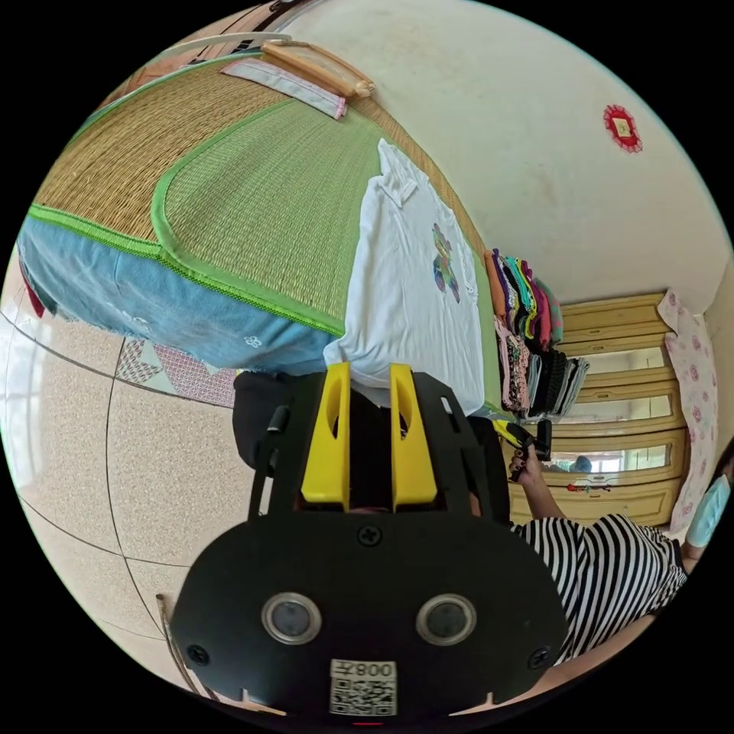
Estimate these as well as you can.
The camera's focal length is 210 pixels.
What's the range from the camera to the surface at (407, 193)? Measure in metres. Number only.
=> 0.599
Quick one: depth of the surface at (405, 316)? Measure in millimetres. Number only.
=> 479
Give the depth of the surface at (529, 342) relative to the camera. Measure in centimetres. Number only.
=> 152.4
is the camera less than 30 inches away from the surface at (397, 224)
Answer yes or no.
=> yes
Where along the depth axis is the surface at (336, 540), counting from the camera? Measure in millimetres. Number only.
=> 46
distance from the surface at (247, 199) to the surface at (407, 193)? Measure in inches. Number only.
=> 24.0
